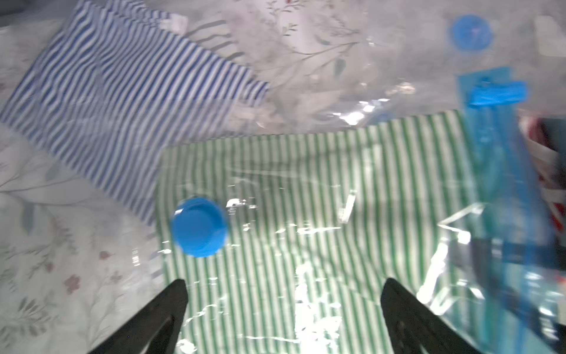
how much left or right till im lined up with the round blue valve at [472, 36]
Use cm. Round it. Right by 27cm
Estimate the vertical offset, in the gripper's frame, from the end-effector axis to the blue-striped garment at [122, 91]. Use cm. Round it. Up by 6cm
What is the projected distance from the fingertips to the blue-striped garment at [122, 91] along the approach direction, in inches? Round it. About 8in
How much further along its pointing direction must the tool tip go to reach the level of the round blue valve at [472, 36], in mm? About 268mm
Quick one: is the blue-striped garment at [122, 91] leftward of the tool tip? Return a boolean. True
